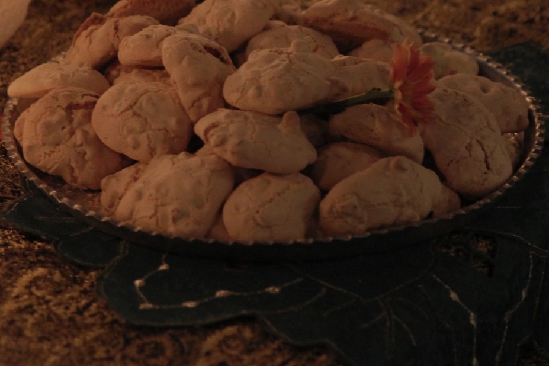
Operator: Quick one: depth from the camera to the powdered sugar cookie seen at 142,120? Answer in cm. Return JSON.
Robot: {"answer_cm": 69.1}
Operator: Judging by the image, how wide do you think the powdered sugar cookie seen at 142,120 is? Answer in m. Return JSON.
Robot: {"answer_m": 0.041}
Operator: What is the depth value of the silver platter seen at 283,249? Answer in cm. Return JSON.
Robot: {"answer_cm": 67.0}
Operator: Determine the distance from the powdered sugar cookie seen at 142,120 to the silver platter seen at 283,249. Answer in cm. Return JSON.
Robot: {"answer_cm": 7.8}
